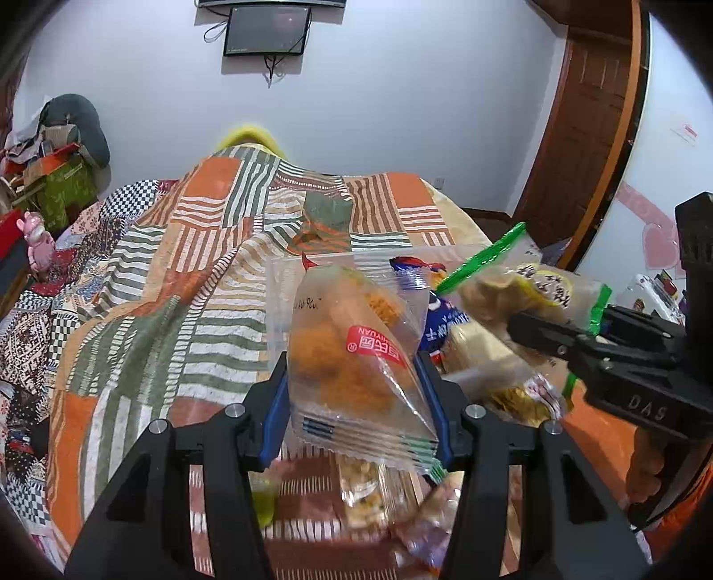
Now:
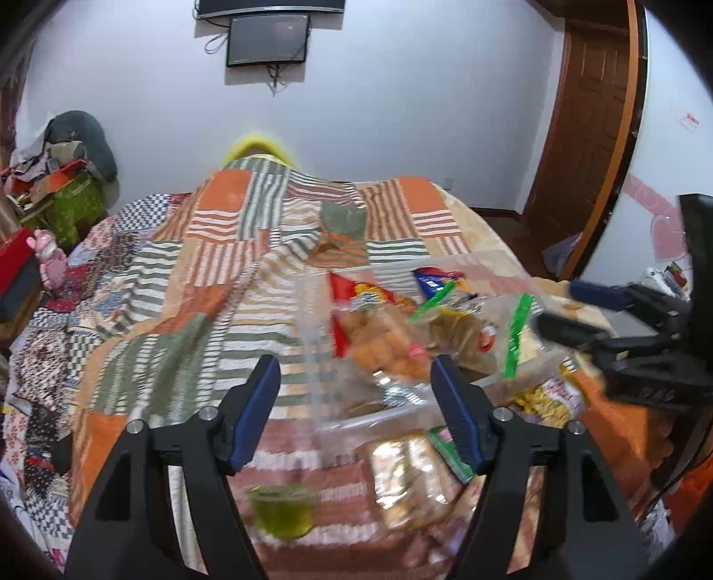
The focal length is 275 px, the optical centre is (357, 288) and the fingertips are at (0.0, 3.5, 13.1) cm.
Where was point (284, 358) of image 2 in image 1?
[256, 345]
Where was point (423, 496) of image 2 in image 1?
[389, 496]
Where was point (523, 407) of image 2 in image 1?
[502, 406]
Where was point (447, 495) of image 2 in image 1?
[415, 496]
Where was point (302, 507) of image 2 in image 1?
[265, 498]
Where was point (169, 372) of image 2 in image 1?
[139, 354]
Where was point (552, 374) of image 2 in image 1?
[532, 375]
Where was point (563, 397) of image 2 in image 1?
[543, 398]
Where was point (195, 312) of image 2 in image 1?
[171, 296]
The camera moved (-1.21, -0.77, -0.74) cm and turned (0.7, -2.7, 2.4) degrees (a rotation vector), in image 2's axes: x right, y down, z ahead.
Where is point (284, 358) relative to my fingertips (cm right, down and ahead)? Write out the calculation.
In image 1: (256, 345)
Lens distortion: too large to triangulate
Depth by eye ≈ 27.4 cm
Right of the camera ≈ -7.6 cm
Down from the camera ≈ 7.4 cm
From the fingertips = (right, down, depth) - fingertips = (-7.6, 7.4, 27.4) - (0.0, 3.5, 13.1) = (-7.6, 3.9, 14.3) cm
Between the fingers? no
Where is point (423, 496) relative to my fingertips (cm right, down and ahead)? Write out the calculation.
In image 1: (389, 496)
Lens distortion: too large to triangulate
Depth by eye ≈ 13.9 cm
Right of the camera ≈ 4.4 cm
Down from the camera ≈ 13.7 cm
From the fingertips = (right, down, depth) - fingertips = (4.4, 13.7, 13.9) - (0.0, 3.5, 13.1) = (4.4, 10.2, 0.8) cm
Between the fingers? no
